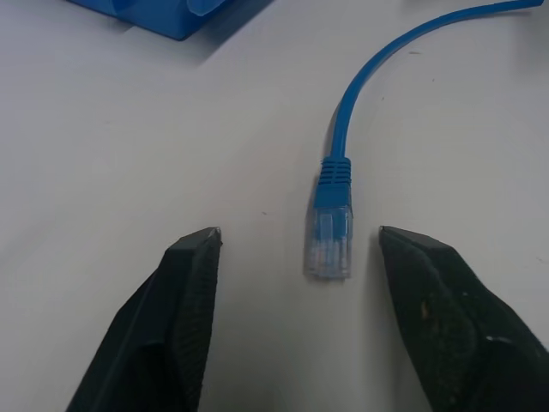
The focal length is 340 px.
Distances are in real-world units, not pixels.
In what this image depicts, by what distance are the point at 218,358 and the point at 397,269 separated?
0.053 metres

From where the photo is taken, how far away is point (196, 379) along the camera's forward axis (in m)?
0.077

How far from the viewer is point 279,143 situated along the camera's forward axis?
0.429 ft

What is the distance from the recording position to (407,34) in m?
0.172

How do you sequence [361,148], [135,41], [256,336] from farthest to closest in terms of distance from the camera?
1. [135,41]
2. [361,148]
3. [256,336]

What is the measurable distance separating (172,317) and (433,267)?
5.4 cm

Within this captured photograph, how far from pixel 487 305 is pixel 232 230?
0.073 meters

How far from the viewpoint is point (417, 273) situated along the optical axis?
7.7cm

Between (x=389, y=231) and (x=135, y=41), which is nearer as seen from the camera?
(x=389, y=231)

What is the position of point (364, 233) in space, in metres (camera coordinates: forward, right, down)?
(0.111, 0.030, 0.008)

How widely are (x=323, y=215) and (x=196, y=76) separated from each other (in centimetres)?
9.9

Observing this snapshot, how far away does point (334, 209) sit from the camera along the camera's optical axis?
0.336 ft

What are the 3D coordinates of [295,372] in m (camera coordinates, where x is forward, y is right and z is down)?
(0.088, 0.005, 0.043)

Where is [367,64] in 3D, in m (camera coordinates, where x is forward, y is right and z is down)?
(0.157, 0.043, -0.067)

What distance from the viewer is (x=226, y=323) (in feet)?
0.307

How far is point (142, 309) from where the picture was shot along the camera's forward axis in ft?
0.220

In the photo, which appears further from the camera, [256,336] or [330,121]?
[330,121]

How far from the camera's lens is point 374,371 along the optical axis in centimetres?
8.8

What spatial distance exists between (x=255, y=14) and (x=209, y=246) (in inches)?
6.18

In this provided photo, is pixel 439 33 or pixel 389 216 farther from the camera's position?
pixel 439 33

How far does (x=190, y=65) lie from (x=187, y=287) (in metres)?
0.128

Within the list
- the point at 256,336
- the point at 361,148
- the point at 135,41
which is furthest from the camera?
the point at 135,41

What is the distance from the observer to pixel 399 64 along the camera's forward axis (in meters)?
0.161
